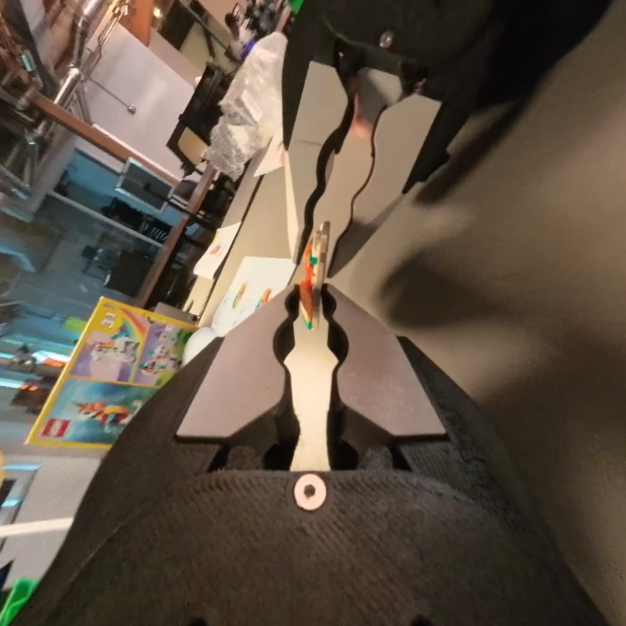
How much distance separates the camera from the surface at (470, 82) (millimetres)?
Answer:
Its depth is about 118 millimetres.
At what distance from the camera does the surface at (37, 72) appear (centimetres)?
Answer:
Somewhere near 321.7 centimetres.
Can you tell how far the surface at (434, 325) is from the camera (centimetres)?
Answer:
That's 14.2 centimetres.
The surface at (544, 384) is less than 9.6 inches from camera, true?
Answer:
Yes.
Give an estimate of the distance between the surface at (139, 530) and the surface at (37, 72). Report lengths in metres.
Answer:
5.492 metres
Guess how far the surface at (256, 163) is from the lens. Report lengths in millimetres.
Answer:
It's roughly 627 millimetres from the lens.
